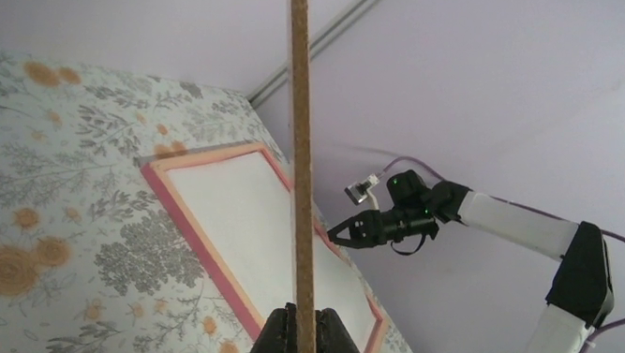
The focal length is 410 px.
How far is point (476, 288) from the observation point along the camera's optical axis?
0.86m

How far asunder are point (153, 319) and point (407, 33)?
73.1cm

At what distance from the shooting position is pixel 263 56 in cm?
84.8

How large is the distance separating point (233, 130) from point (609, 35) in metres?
0.70

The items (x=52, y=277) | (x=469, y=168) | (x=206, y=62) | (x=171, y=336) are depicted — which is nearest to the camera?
(x=52, y=277)

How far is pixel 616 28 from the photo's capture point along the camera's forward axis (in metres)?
0.73

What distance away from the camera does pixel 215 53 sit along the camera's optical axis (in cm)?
73.3

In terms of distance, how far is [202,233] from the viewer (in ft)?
1.77

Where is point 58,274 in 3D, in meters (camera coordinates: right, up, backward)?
(-0.230, -0.089, -0.354)

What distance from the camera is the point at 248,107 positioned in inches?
36.48

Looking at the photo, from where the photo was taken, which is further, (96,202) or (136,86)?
(136,86)

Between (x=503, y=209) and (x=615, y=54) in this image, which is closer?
(x=503, y=209)

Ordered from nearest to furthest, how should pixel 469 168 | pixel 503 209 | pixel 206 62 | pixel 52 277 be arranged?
pixel 52 277
pixel 503 209
pixel 206 62
pixel 469 168

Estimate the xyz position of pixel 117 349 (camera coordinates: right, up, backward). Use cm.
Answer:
(-17.8, -15.8, -35.8)

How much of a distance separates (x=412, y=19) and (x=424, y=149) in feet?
0.89

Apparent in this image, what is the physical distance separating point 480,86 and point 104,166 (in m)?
0.70

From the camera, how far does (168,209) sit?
1.701ft

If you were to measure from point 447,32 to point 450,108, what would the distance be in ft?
0.50

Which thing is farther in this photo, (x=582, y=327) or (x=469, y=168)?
(x=469, y=168)

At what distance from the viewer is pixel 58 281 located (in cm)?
35.1

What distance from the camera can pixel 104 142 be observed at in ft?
1.63

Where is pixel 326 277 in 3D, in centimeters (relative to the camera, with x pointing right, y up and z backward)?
(2.5, -18.7, -75.0)

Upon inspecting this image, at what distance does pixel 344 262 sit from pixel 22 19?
0.67m
